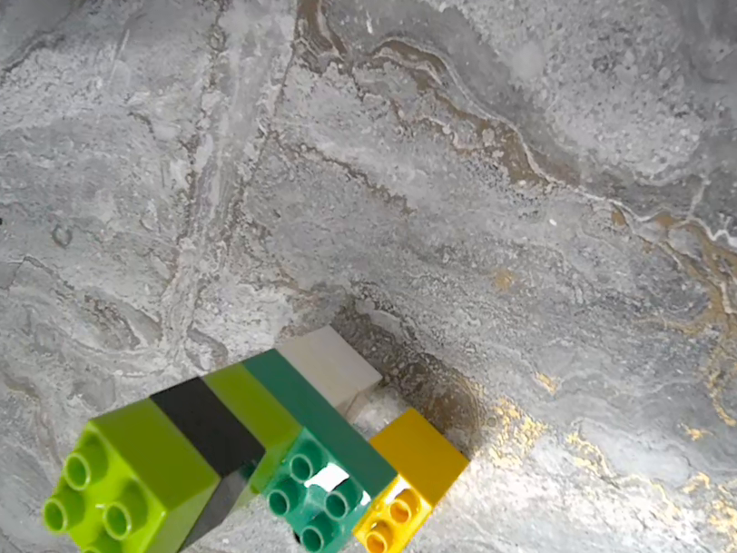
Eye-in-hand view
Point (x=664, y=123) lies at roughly 192 millimetres from the camera.
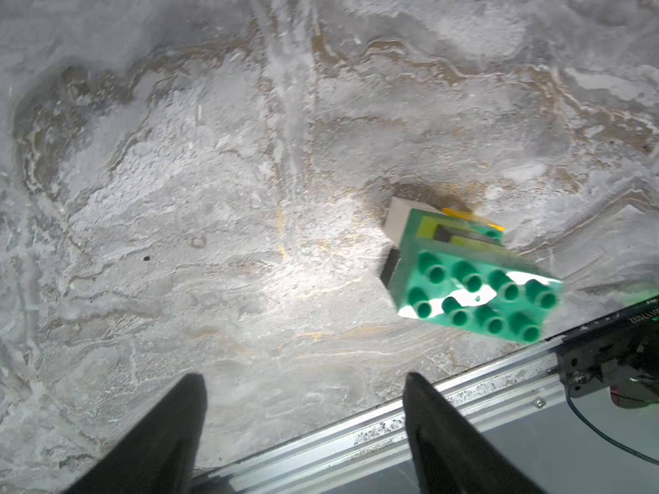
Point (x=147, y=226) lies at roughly 226 millimetres from the camera.
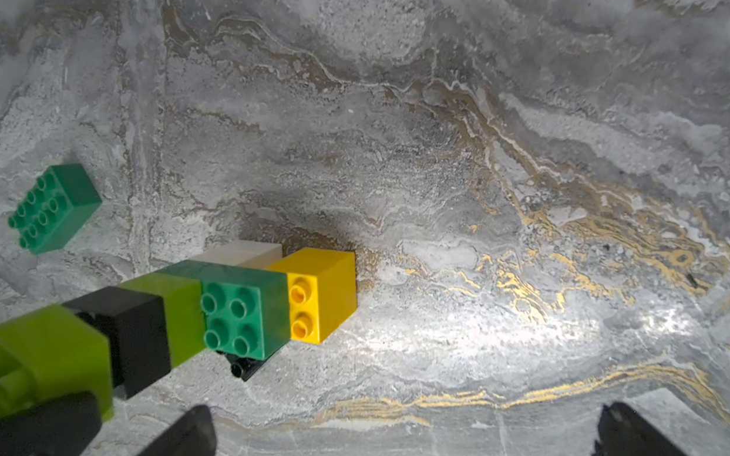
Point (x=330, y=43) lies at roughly 201 millimetres from the camera.
